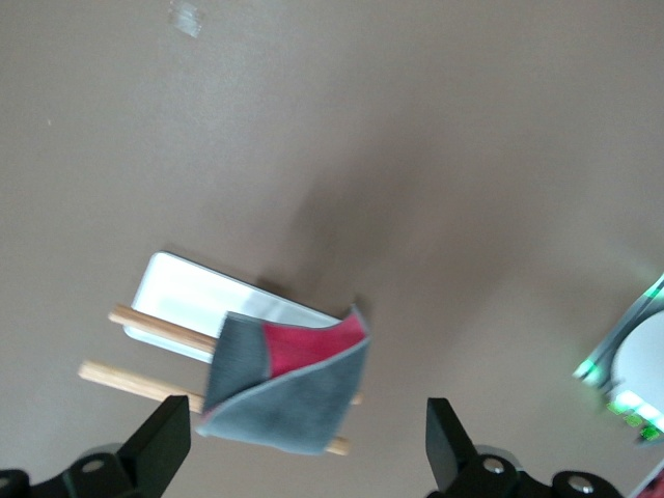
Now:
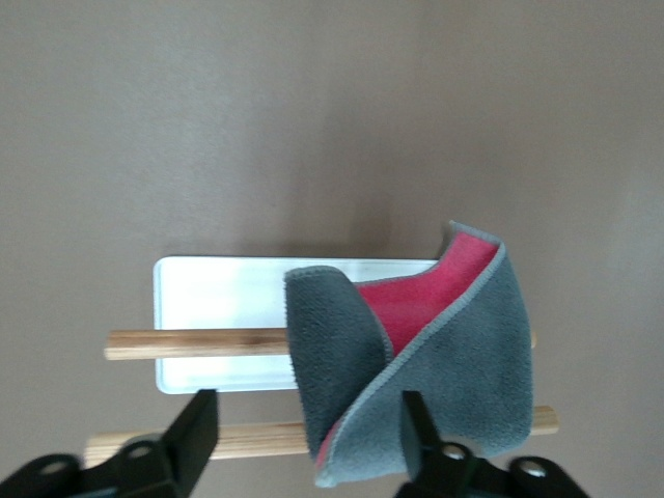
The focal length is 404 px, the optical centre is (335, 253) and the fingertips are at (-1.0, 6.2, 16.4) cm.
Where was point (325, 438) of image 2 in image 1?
[212, 411]
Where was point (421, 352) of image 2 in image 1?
[284, 384]
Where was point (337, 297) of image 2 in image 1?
[250, 338]
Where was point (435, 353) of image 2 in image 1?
[291, 387]
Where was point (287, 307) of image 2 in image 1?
[221, 332]
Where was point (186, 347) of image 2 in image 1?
[156, 329]
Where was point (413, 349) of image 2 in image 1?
[280, 381]
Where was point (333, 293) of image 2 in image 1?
[249, 335]
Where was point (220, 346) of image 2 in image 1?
[175, 335]
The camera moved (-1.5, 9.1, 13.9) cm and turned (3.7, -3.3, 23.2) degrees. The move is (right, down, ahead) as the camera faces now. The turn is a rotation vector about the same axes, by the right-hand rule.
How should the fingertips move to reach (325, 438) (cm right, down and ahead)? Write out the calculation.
Match in image 1: (212, 411)
Lens distortion: small, but the parallax is too slight for a reliable depth
Estimated depth ≈ 18.1 cm
Right of the camera = (x - centre x) · depth / focal length = (325 - 335) · 18.1 / 404 = -0.4 cm
Down from the camera = (y - centre y) · depth / focal length = (438 - 253) · 18.1 / 404 = 8.3 cm
Offset = (right, down, depth) - fingertips = (-0.4, 8.3, 18.1) - (-1.0, 6.2, 16.4) = (0.6, 2.1, 1.7) cm
Between the fingers? no
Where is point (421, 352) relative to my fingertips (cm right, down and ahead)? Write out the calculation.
Match in image 1: (284, 384)
Lens distortion: small
Corrected for the turn = (284, 384) rotated by (-3.7, 3.3, -23.2) degrees = (368, 418)
Parallax in y = 418 - 352 = 66 px
Pixels from centre = 418 - 253 = 165 px
Depth = (focal length · move down - pixels from centre · move ahead) / parallax = (404 · 9.1 - 165 · 13.9) / 66 = (3676.4 - 2293.5) / 66 = 1382.9 / 66 = 21.0 cm
Right of the camera = (x - centre x) · depth / focal length = (421 - 335) · 21.0 / 404 = 4.5 cm
Down from the camera = (y - centre y) · depth / focal length = (352 - 253) · 21.0 / 404 = 5.1 cm
Offset = (right, down, depth) - fingertips = (4.5, 5.1, 21.0) - (-1.0, 6.2, 16.4) = (5.5, -1.1, 4.6) cm
Between the fingers? no
